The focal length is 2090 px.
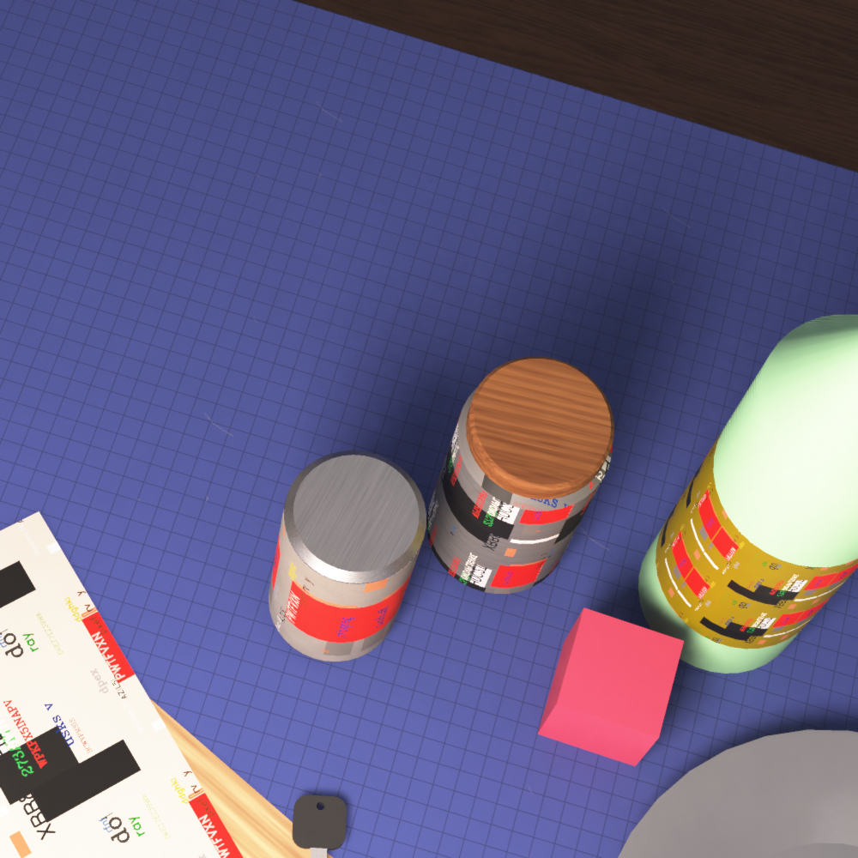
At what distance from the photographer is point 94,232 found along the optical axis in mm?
1138

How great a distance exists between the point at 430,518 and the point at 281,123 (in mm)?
260

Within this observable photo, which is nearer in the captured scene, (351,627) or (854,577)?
(351,627)

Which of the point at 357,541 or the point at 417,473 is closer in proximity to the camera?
the point at 357,541

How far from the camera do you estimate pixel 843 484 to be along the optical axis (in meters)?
0.866

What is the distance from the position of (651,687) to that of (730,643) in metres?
0.052

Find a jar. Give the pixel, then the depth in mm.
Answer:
[519,474], 958 mm

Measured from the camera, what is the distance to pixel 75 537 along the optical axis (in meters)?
1.064

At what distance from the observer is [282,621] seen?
103.5cm

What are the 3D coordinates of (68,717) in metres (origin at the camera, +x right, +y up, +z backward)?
(-0.177, -0.141, -1.024)

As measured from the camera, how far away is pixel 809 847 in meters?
1.043

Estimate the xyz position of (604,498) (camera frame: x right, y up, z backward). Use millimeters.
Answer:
(93, -37, -1112)

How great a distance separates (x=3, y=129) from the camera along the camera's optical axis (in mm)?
1157

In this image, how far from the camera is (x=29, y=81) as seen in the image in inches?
46.17

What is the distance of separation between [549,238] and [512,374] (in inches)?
8.42

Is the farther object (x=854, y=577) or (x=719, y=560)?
(x=854, y=577)

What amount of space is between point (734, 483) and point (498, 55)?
117.4cm

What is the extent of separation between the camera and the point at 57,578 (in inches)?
41.46

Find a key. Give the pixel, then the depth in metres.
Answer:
[319, 824], 1.015 metres
